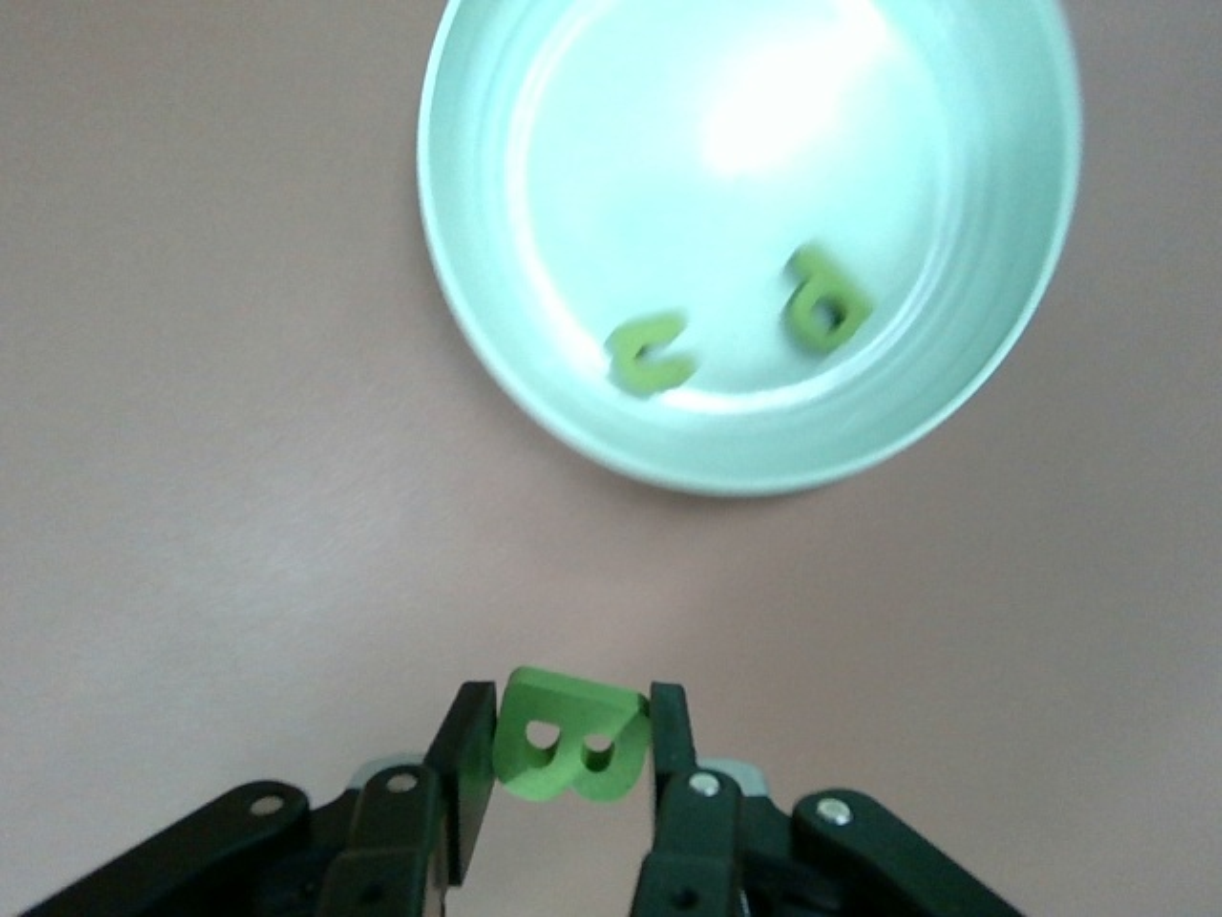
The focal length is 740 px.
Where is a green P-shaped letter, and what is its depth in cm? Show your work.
Location: (596, 753)
Opposite edges: (559, 793), (585, 681)
Apparent size = √((585 − 559)² + (793 − 681)²) = 115 px
Physical size ≈ 2.3 cm
Depth = focal length × physical size ÷ apparent size = 740 × 2.3 ÷ 115 = 14.8 cm
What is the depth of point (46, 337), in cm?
24.6
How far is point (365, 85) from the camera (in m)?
0.237
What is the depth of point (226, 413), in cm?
25.2
